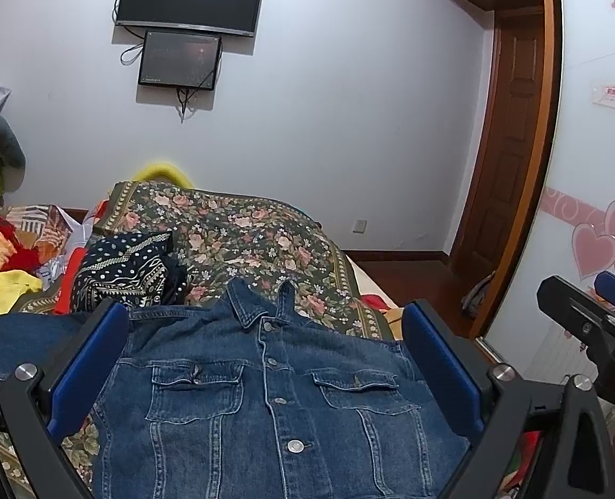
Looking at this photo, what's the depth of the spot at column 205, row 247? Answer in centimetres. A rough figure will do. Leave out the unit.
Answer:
89
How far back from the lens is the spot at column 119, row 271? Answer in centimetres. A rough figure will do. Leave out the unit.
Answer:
51
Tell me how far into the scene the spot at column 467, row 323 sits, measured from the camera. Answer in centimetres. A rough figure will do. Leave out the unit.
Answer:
170
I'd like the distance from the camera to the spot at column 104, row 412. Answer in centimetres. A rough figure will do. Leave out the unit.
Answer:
32
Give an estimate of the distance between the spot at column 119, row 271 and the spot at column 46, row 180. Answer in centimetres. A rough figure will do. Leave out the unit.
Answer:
145
